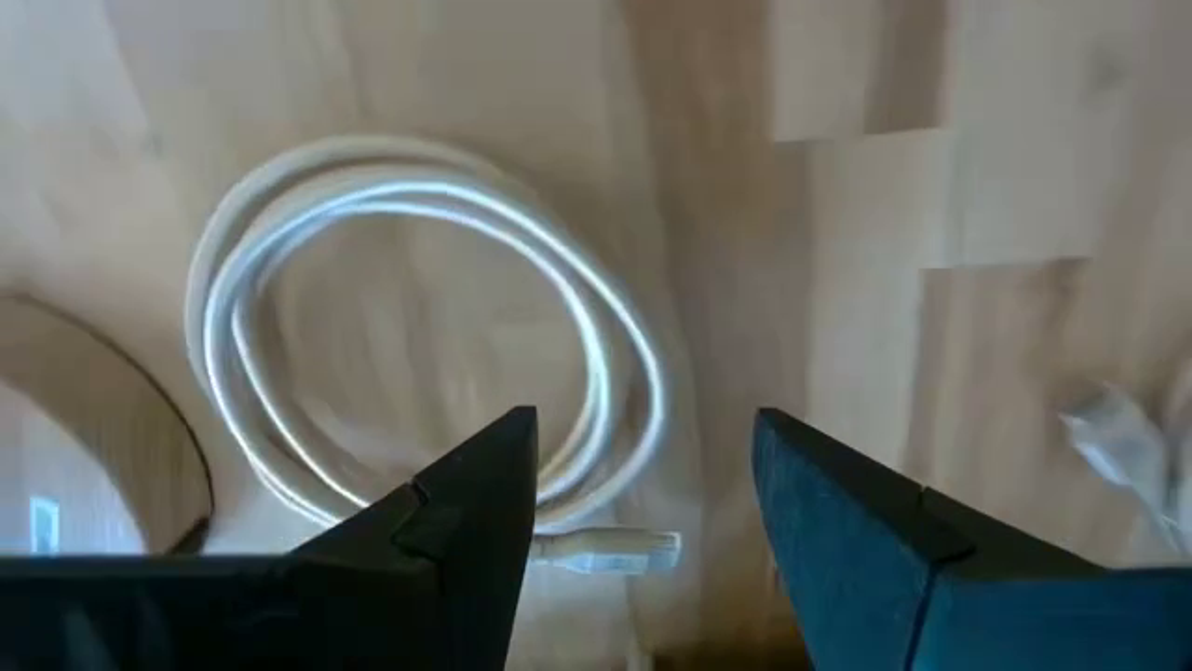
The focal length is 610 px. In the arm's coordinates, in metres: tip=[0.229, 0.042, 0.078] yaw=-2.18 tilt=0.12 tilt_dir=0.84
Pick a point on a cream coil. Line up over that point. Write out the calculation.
Cream coil: pixel (429, 355)
Where the gripper would land: (664, 313)
Offset right in the picture ~ -0.078 m
Offset up in the picture ~ -0.016 m
Picture right, in the arm's axes = (cos(yaw), sin(yaw)) = (cos(-2.18), sin(-2.18)) = (-0.572, -0.820)
Picture up, in the arm's axes = (-sin(yaw), cos(yaw)) = (0.820, -0.572)
Move = offset right * picture right + offset up * picture up = -0.078 * (-0.572, -0.820) + (-0.016) * (0.820, -0.572) = (0.031, 0.073) m
Goal = tip + move = (0.229, 0.042) + (0.031, 0.073) = (0.260, 0.115) m
Distance to move = sqrt(0.031**2 + 0.073**2) = 0.079 m
Lined up before moving (within 0.02 m)? 0.079 >= 0.02, so no
